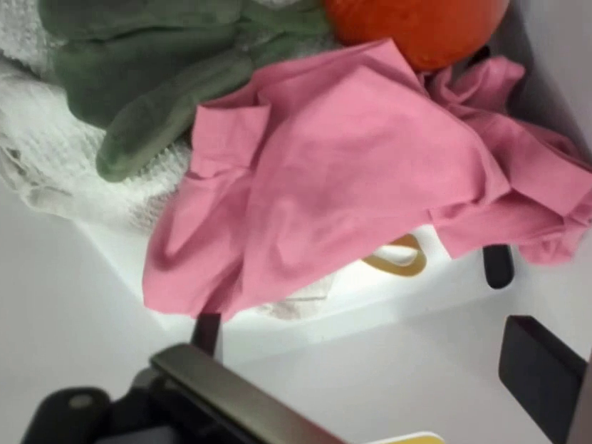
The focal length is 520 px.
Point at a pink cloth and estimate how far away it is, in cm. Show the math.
Pixel: (333, 177)
Opposite edges: (167, 204), (563, 136)
Apparent span = sqrt((563 - 167)**2 + (204 - 136)**2) = 402 px
Real span ~ 17.8 cm
Distance = focal length * real span / apparent span = 520 * 17.8 / 402 = 23.0 cm
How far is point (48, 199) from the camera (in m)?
0.281
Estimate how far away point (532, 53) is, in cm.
24.9
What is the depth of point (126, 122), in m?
0.209
